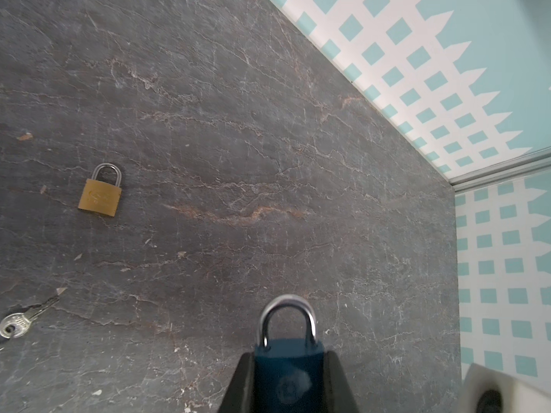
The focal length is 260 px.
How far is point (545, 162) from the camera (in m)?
0.552
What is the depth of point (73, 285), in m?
0.196
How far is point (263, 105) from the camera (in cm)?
34.0
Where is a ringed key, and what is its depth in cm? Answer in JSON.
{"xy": [15, 323], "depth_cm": 17.4}
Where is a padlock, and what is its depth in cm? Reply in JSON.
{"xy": [288, 371], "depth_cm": 8.4}
